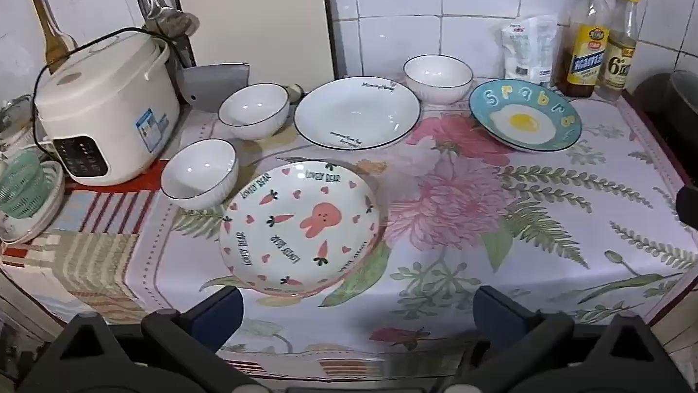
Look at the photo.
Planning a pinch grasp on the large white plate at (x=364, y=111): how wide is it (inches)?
about 8.5 inches

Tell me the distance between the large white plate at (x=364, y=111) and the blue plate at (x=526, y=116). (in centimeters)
about 29.8 centimeters

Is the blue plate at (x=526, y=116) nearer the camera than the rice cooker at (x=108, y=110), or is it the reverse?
the rice cooker

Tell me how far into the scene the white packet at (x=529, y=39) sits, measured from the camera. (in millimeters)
about 564 millimeters

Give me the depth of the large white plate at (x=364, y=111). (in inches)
about 25.4 inches

